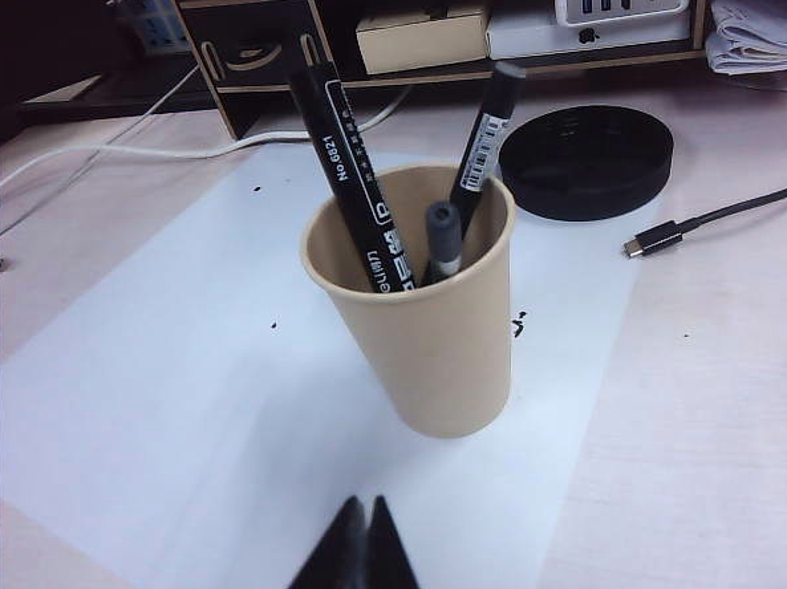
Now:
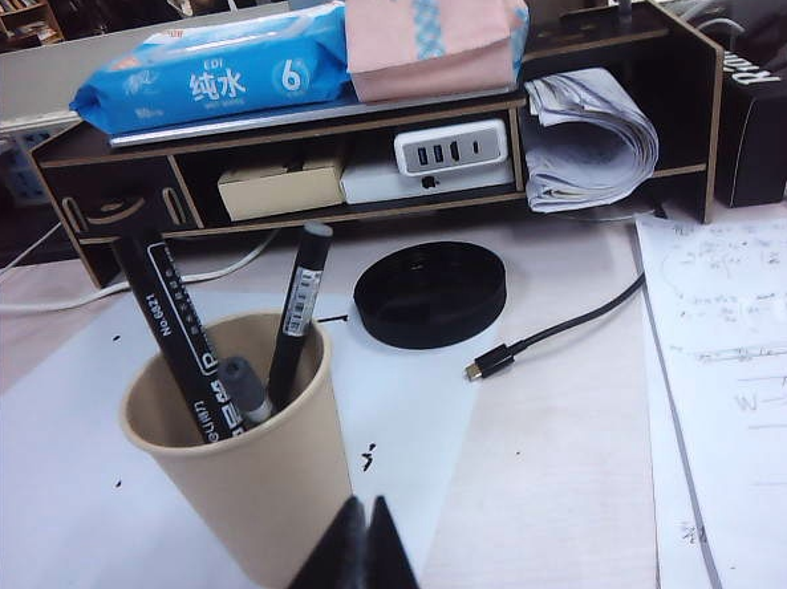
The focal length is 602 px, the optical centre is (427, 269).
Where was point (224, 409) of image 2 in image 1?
[396, 261]
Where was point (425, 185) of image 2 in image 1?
[582, 39]
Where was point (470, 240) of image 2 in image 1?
[629, 106]
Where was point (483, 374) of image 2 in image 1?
[644, 252]
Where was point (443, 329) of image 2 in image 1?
[600, 201]
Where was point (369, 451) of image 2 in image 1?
[520, 318]
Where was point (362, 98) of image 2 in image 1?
out of view
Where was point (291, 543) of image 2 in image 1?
[456, 397]
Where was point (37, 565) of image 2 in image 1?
[205, 392]
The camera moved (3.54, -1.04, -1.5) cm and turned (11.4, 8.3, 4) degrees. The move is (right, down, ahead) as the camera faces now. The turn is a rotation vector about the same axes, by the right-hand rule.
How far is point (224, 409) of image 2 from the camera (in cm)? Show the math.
Match in image 1: (396, 261)
Lens distortion: small
Corrected for the turn = (396, 261) rotated by (-11.4, -8.3, -4) degrees = (309, 389)
Disparity in x = 309 − 224 = 85 px
Pixels from centre = 309 − 427 = -118 px
Depth = (focal length × move right − pixels from centre × move ahead) ÷ disparity = (602 × 3.54 − (-118) × (-1.5)) ÷ 85 = (2131.08 − 177) ÷ 85 = 1954.08 ÷ 85 = 23.0 cm
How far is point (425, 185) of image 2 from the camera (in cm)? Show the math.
Match in image 1: (582, 39)
Lens distortion: small
Corrected for the turn = (582, 39) rotated by (-11.4, -8.3, -4) degrees = (475, 166)
Disparity in x = 475 − 425 = 50 px
Pixels from centre = 475 − 427 = 48 px
Depth = (focal length × move right − pixels from centre × move ahead) ÷ disparity = (602 × 3.54 − 48 × (-1.5)) ÷ 50 = (2131.08 − (-72)) ÷ 50 = 2203.08 ÷ 50 = 44.1 cm
